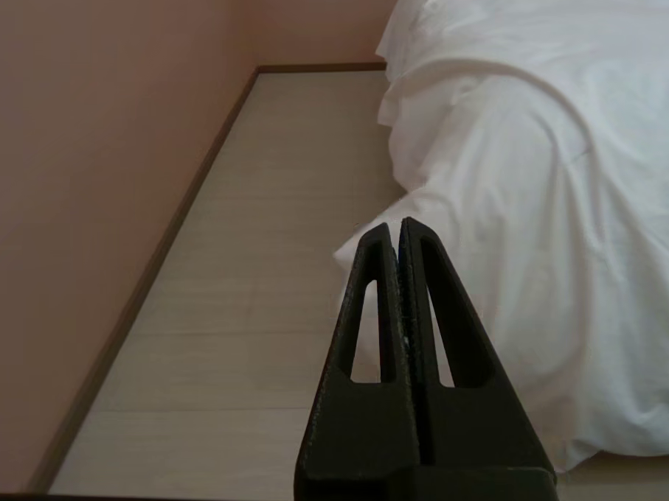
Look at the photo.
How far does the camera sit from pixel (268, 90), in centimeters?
About 249 centimeters from the camera.
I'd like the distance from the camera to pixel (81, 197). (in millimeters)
I'd say 961 millimeters.
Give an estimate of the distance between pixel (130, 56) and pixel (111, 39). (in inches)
3 inches
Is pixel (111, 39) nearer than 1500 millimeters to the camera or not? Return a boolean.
true
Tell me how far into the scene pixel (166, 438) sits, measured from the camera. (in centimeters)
Estimated at 88 centimeters.
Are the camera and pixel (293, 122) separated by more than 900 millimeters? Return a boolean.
true
